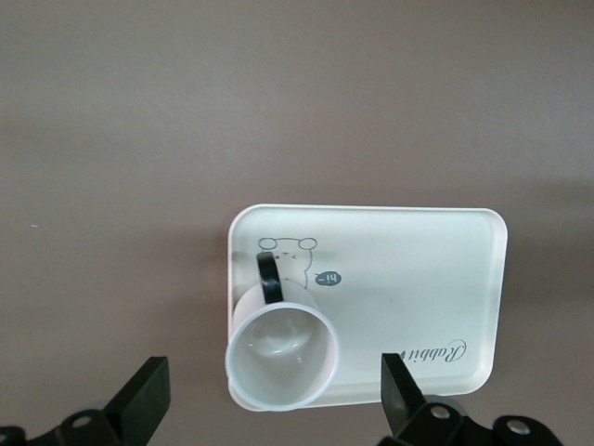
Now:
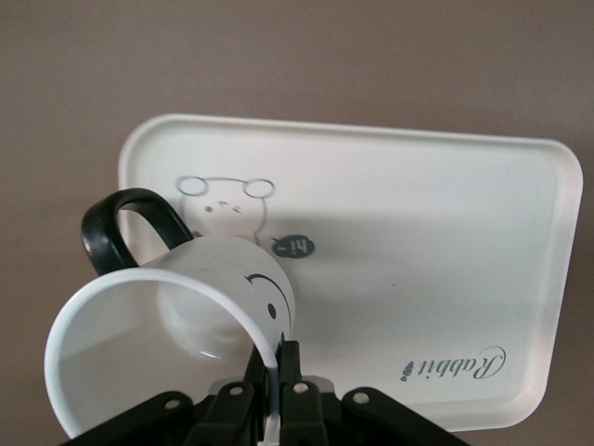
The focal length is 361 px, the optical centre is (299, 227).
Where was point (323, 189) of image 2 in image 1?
[346, 242]
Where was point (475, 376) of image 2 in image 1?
[446, 360]
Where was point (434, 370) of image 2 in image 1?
[419, 356]
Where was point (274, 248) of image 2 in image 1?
[316, 280]
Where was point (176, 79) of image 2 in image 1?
[259, 181]
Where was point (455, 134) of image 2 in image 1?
[425, 206]
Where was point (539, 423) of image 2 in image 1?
[491, 391]
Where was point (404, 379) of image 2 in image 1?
hidden
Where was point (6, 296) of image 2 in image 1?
[155, 314]
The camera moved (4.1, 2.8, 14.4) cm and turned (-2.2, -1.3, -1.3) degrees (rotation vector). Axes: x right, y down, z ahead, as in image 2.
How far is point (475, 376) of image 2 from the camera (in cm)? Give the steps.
Same point in image 1: (446, 360)
Lens distortion: small
With the camera's turn undone = (446, 360) rotated by (2.2, 1.3, 1.3) degrees = (451, 349)
Shift in y = 349 - 376 = -27 px
Pixels from centre = 349 - 227 = 122 px
Depth = (focal length * move down - pixels from centre * move ahead) / shift = (361 * 2.8 - 122 * 14.4) / (-27) = (1010.8 - 1756.8) / (-27) = -746 / (-27) = 27.6 cm
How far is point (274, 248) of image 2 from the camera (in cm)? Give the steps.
Same point in image 1: (316, 280)
Lens distortion: small
With the camera's turn undone = (316, 280) rotated by (2.2, 1.3, 1.3) degrees = (323, 266)
Shift in x = 323 - 274 = 49 px
Pixels from centre = 323 - 299 = 24 px
Depth = (focal length * move right - pixels from centre * move ahead) / shift = (361 * 4.1 - 24 * 14.4) / 49 = (1480.1 - 345.6) / 49 = 1134.5 / 49 = 23.2 cm
